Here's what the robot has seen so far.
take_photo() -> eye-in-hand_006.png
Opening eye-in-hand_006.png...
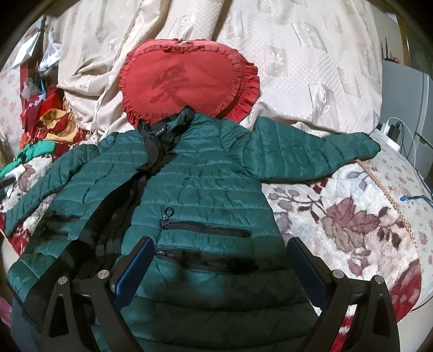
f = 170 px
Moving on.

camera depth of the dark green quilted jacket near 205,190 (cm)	26.4
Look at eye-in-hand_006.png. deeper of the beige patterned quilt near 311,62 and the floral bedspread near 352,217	beige patterned quilt
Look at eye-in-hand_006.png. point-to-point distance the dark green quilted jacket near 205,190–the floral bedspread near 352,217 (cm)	28.8
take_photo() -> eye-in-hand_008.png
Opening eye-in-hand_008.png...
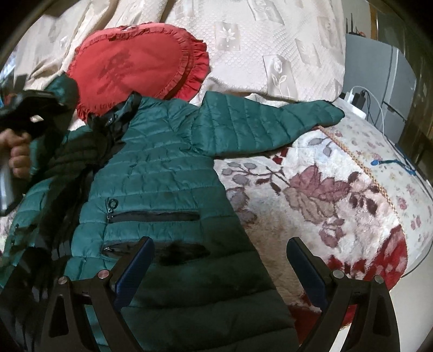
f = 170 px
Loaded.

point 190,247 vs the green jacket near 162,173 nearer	point 190,247
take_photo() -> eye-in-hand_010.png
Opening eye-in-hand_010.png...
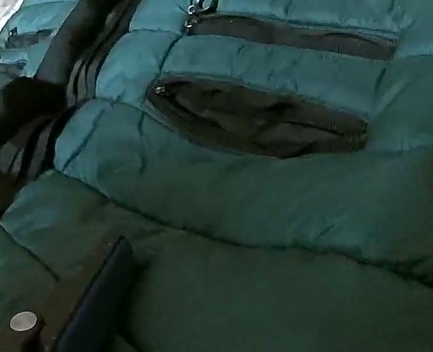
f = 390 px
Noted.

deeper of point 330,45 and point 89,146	point 89,146
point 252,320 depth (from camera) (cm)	8.4
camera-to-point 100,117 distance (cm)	19.6
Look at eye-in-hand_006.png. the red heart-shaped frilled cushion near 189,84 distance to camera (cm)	38.2
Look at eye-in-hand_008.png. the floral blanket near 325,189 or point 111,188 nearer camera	point 111,188
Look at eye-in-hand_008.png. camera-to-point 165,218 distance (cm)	17.5
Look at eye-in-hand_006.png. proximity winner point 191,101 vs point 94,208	point 94,208
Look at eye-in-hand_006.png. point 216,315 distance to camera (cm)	11.3
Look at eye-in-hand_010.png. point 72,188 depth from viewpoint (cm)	17.1
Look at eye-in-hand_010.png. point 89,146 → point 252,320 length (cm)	13.1
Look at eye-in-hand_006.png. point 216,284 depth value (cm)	14.4
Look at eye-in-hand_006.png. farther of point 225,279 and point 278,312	point 225,279
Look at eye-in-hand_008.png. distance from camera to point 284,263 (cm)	17.4
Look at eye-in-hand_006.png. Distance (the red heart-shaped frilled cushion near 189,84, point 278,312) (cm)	49.9
